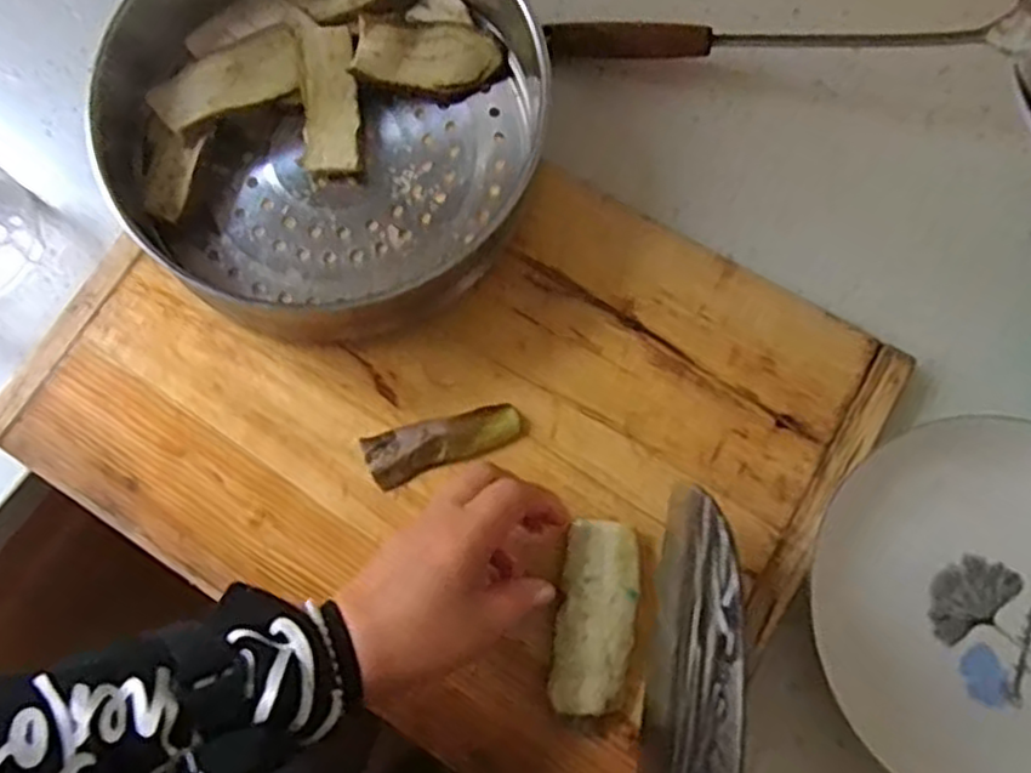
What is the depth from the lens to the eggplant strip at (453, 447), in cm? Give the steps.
Opposite edges: (366, 468), (526, 420)
Real span across the view ≈ 9.2 cm
Apparent span = √((526 − 366)² + (468 − 420)²) = 167 px
Focal length ≈ 860 px
Distance = focal length × real span / apparent span = 860 × 9.2 / 167 = 47.4 cm
